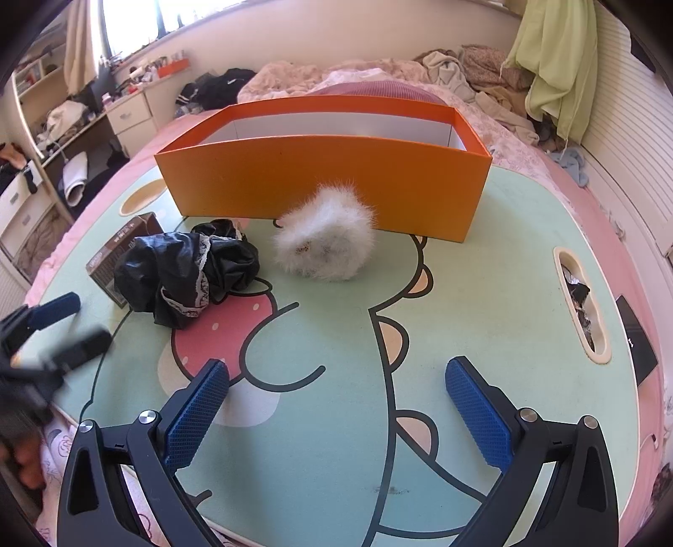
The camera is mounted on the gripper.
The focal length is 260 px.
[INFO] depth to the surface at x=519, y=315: 13.1 cm.
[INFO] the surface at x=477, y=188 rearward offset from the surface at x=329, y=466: 4.0 cm.
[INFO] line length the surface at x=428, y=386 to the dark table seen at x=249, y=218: Can't see any dark table.
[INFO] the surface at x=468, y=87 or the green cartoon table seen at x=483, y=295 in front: The green cartoon table seen at x=483, y=295.
